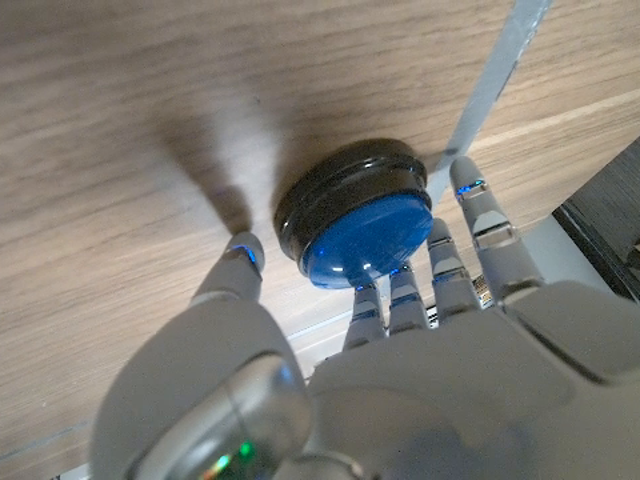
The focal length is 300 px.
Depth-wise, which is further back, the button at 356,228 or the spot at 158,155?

button at 356,228

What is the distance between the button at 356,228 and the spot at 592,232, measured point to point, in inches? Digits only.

78.9

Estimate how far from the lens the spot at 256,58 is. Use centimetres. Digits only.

9.2

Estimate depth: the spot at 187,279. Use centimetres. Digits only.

17.2

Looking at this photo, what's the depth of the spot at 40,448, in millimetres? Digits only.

338

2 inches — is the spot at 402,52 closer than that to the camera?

no

